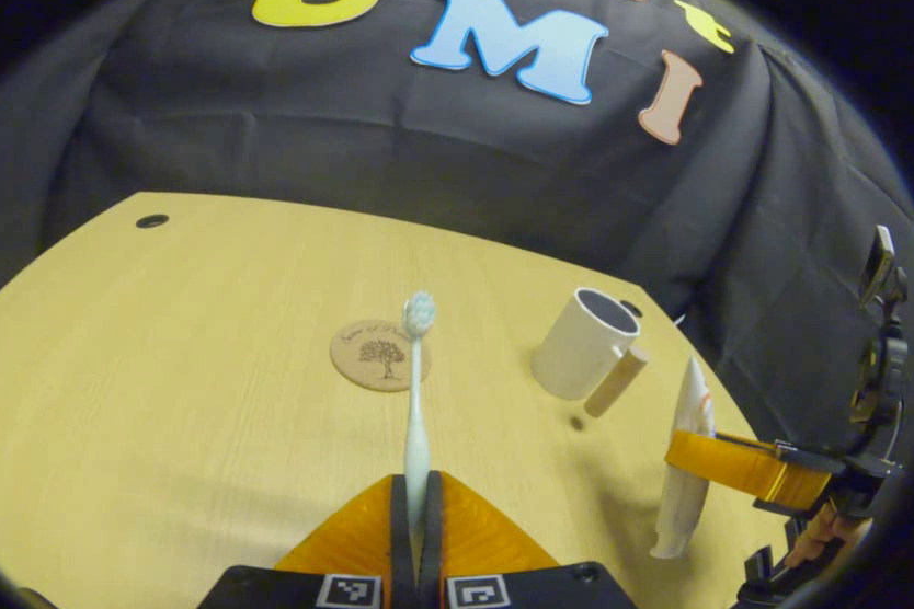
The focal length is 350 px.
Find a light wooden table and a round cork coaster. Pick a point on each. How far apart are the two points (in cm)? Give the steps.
Light wooden table: pixel (153, 394), depth ≈ 22.9 cm
Round cork coaster: pixel (376, 354), depth ≈ 34.4 cm
Difference across the image ≈ 18.2 cm
Depth difference = 34.4 - 22.9 = 11.5 cm
Total distance = sqrt(difference across the image^2 + depth difference^2) = sqrt(18.2^2 + 11.5^2) = 21.5 cm
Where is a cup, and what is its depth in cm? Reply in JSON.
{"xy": [581, 342], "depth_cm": 32.5}
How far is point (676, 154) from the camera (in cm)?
55.6
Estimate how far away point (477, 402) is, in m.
0.329
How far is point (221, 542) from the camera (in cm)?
16.2
